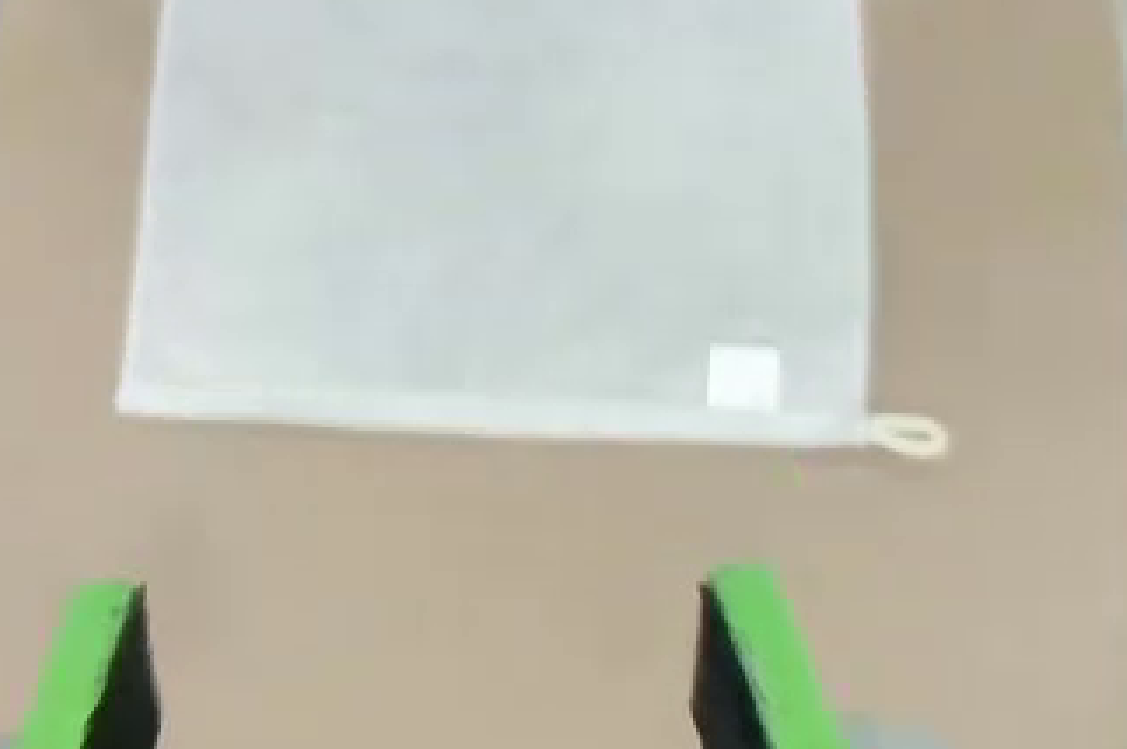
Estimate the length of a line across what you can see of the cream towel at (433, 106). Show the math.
Real size ~ 35.3 cm
Endpoints: (155, 96), (862, 122)
Apparent size = sqrt((862 - 155)**2 + (122 - 96)**2) = 707 px
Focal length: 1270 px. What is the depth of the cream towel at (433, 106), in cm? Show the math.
Depth = focal length * real size / apparent size = 1270 * 35.3 / 707 = 63.4 cm
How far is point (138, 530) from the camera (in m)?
0.591
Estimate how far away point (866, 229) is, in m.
0.574
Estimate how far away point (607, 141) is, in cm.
60.0
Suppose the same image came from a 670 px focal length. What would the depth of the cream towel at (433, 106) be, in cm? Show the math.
Depth = focal length * real size / apparent size = 670 * 35.3 / 707 = 33.5 cm
